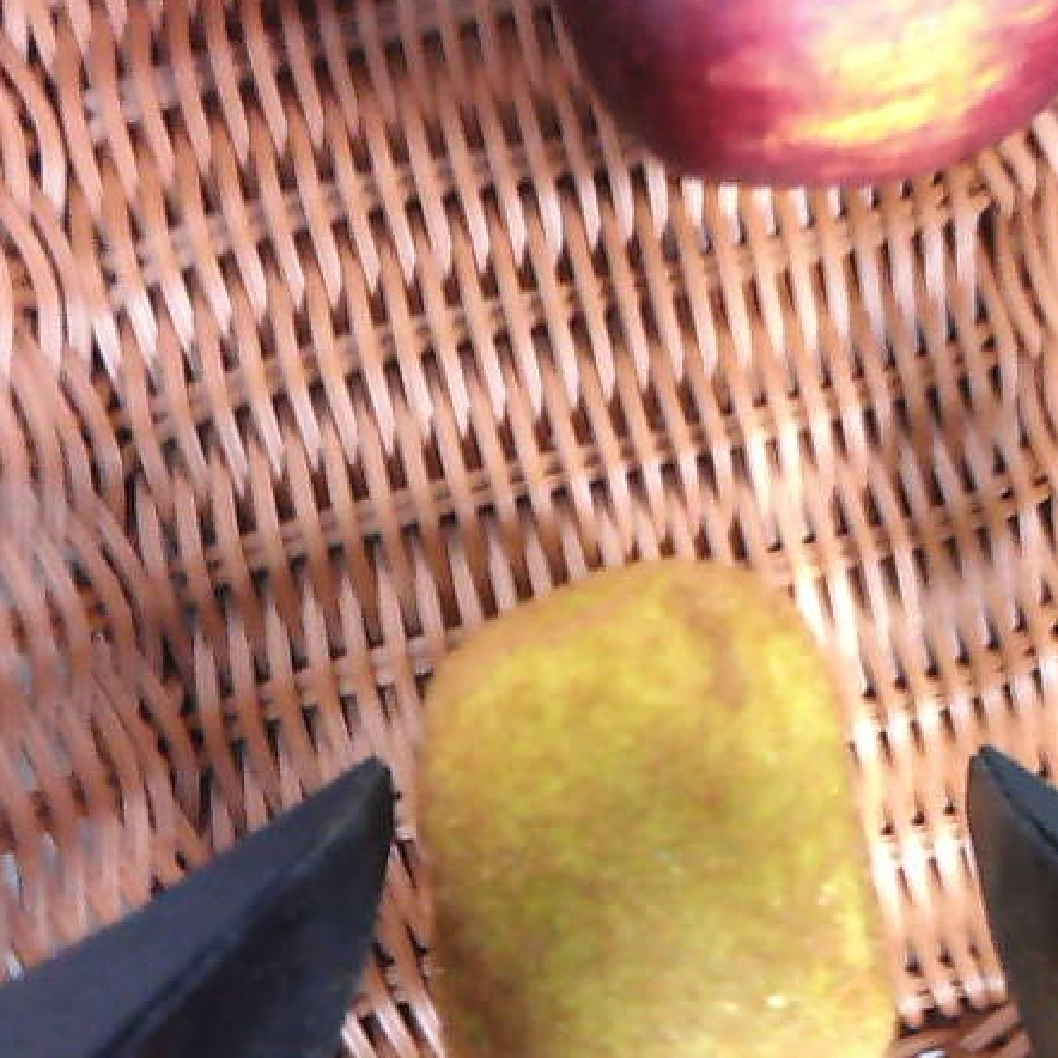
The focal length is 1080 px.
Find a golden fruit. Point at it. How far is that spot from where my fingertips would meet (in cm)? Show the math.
Where the fingertips would meet: at (692, 784), depth: about 12.3 cm
Golden fruit: at (654, 836), depth: about 11.1 cm
Forward = object depth - fingertip depth = 11.1 - 12.3 = -1.2 cm
Right of the fingertips: about -0.4 cm
Down from the fingertips: about 0.2 cm
Distance = sqrt(forward^2 + right^2 + down^2) = sqrt((-1.2)^2 + (-0.4)^2 + 0.2^2) = 1.3 cm
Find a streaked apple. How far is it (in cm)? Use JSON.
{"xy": [834, 46], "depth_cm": 11.6}
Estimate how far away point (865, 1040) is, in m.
0.12
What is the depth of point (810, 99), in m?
0.12
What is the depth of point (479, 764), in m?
0.12
